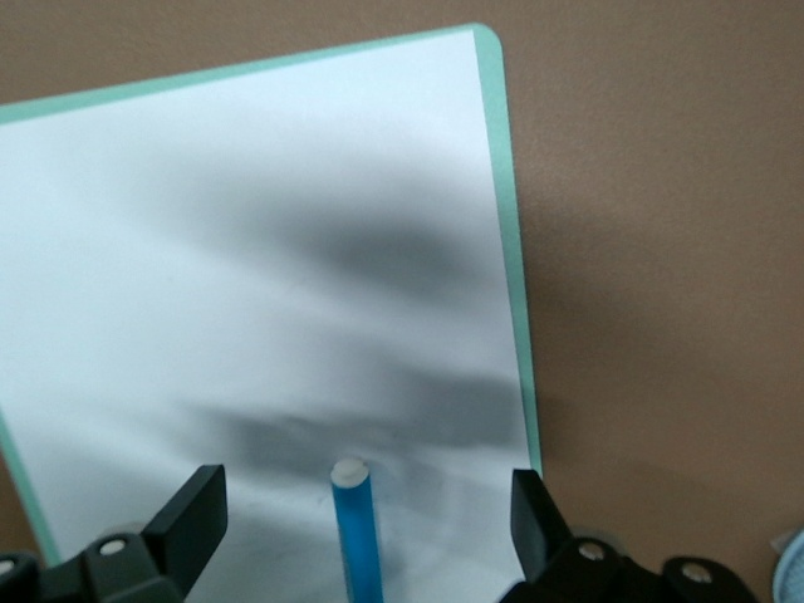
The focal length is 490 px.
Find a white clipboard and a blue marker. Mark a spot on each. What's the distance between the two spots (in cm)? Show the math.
White clipboard: pixel (251, 253), depth ~ 17.9 cm
Blue marker: pixel (356, 528), depth ~ 19.0 cm
Difference in the image plane ~ 11.3 cm
Depth difference = 19.0 - 17.9 = 1.1 cm
Distance = sqrt(difference in the image plane**2 + depth difference**2) = sqrt(11.3**2 + 1.1**2) = 11.4 cm
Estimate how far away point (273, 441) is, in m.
0.20
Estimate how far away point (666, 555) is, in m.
0.21
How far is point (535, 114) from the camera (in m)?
0.17
